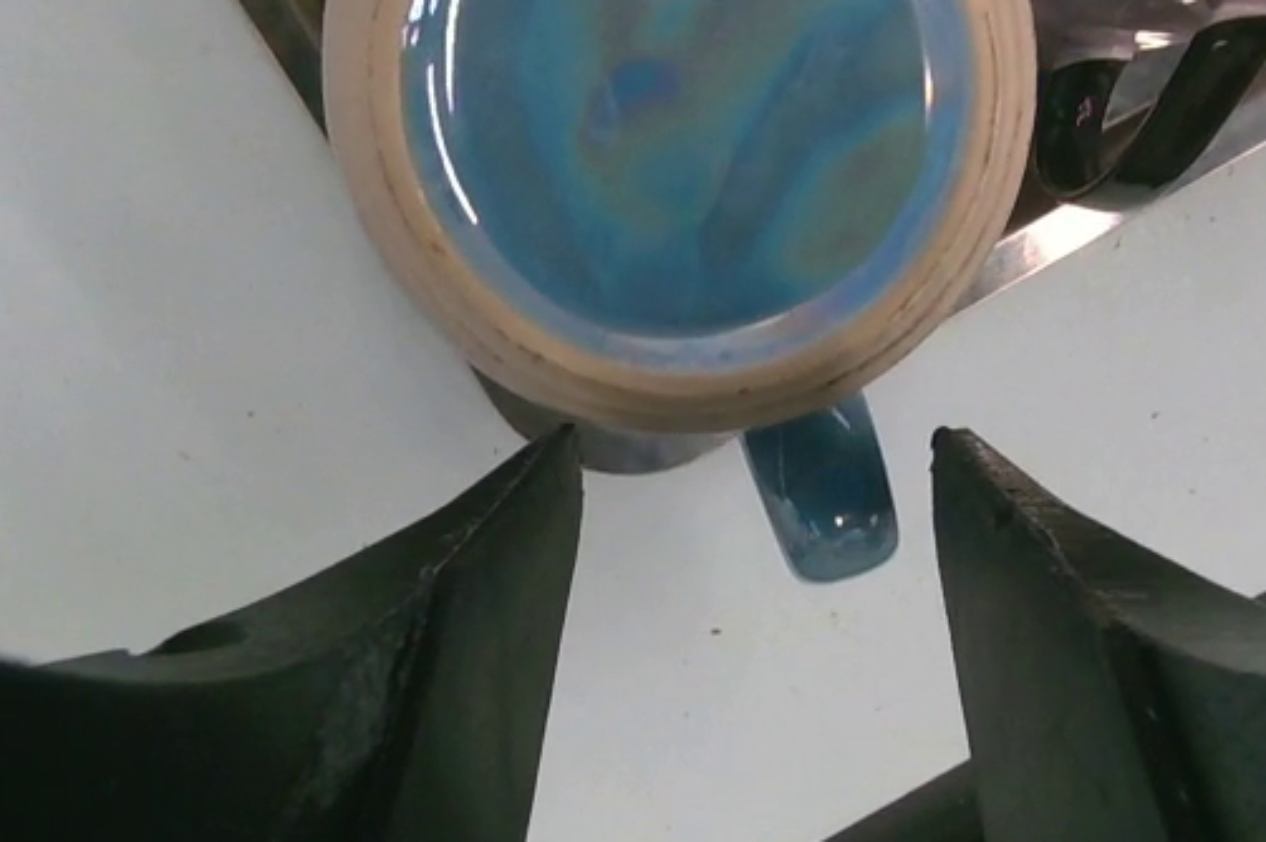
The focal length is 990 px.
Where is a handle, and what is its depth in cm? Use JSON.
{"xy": [815, 465], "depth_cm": 14.4}
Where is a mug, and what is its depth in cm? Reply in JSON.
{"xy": [682, 74], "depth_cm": 11.3}
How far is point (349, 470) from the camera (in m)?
0.23
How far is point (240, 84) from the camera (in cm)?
21.2
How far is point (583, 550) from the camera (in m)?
0.24
